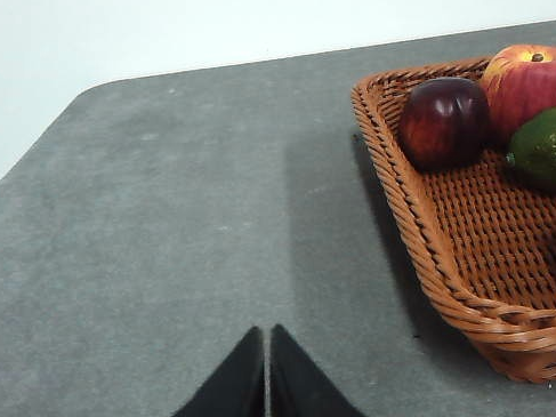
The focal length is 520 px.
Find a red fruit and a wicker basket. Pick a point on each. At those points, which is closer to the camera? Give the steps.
Red fruit: at (443, 123), depth ≈ 34.8 cm
Wicker basket: at (476, 230), depth ≈ 31.6 cm
Comparison: 31.6 < 34.8
Answer: wicker basket
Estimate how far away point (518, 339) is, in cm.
18.7
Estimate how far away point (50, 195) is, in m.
0.46
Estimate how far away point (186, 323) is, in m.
0.30
